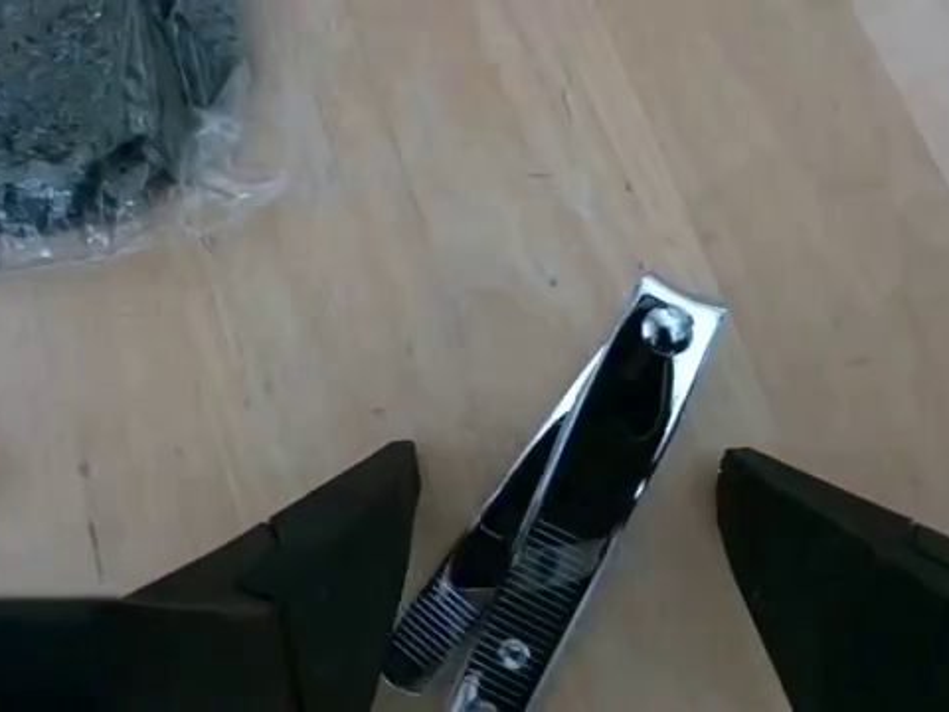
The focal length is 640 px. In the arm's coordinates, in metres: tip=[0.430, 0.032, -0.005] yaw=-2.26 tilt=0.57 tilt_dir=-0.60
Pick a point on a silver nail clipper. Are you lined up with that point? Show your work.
Silver nail clipper: at (586, 465)
Where the gripper would land: (560, 467)
Gap right in the image ≈ 0.004 m
Gap up in the image ≈ 0.000 m
Image right, in the arm's axes = (cos(yaw), sin(yaw)) = (cos(-2.26), sin(-2.26)) = (-0.636, -0.772)
Image up, in the arm's axes = (-sin(yaw), cos(yaw)) = (0.772, -0.636)
Move = gap right * image right + gap up * image up = 0.004 * (-0.636, -0.772) + 0.000 * (0.772, -0.636) = (-0.003, -0.003) m
Goal = tip + move = (0.430, 0.032) + (-0.003, -0.003) = (0.427, 0.029) m
Distance to move = sqrt((-0.003)^2 + (-0.003)^2) = 0.004 m
Lined up (within 0.02 m)? 0.004 < 0.02, so yes
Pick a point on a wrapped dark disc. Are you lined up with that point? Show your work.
Wrapped dark disc: at (24, 99)
Where the gripper would land: (560, 467)
Gap right in the image ≈ -0.087 m
Gap up in the image ≈ 0.058 m
Image right, in the arm's axes = (cos(yaw), sin(yaw)) = (cos(-2.26), sin(-2.26)) = (-0.636, -0.772)
Image up, in the arm's axes = (-sin(yaw), cos(yaw)) = (0.772, -0.636)
Move = gap right * image right + gap up * image up = -0.087 * (-0.636, -0.772) + 0.058 * (0.772, -0.636) = (0.100, 0.030) m
Goal = tip + move = (0.430, 0.032) + (0.100, 0.030) = (0.530, 0.062) m
Distance to move = sqrt(0.100^2 + 0.030^2) = 0.104 m
Lined up (within 0.02 m)? 0.104 >= 0.02, so no
